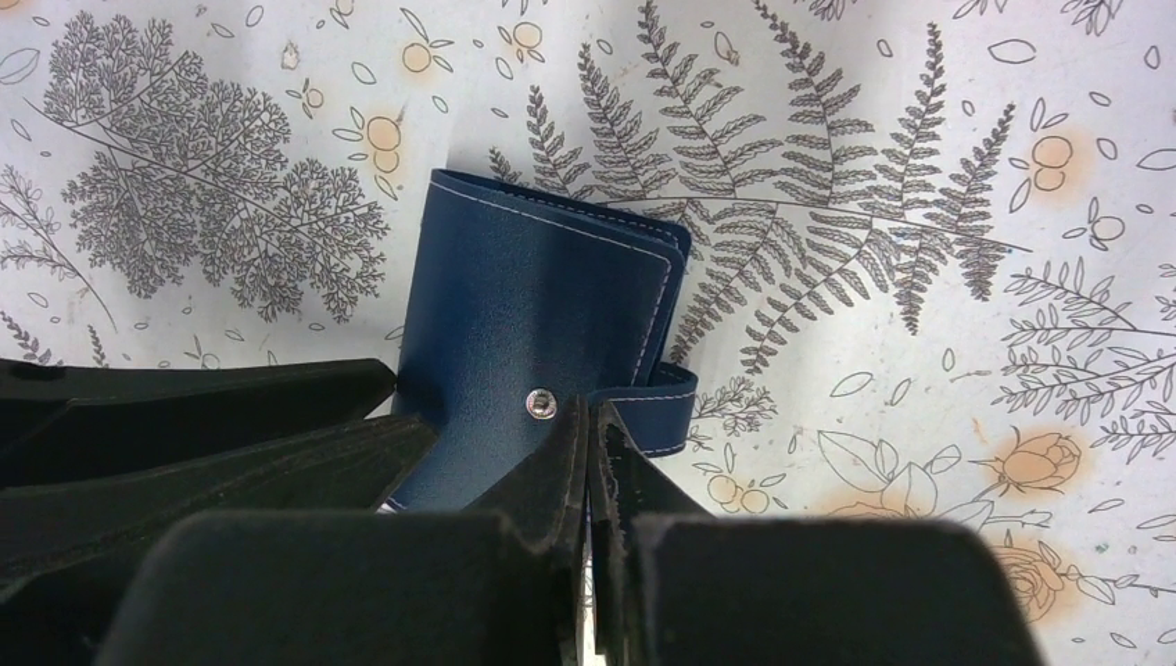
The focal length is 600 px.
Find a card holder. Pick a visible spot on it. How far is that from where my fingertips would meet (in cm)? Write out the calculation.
Where the fingertips would meet: at (590, 413), depth: about 14.9 cm
Card holder: at (549, 271), depth: about 15.7 cm
Forward = object depth - fingertip depth = 15.7 - 14.9 = 0.8 cm
Right of the fingertips: about -1.1 cm
Down from the fingertips: about -3.6 cm
Total distance = sqrt(forward^2 + right^2 + down^2) = sqrt(0.8^2 + (-1.1)^2 + (-3.6)^2) = 3.8 cm
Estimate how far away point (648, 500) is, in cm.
8.5
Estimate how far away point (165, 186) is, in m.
0.20
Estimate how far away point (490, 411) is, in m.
0.17
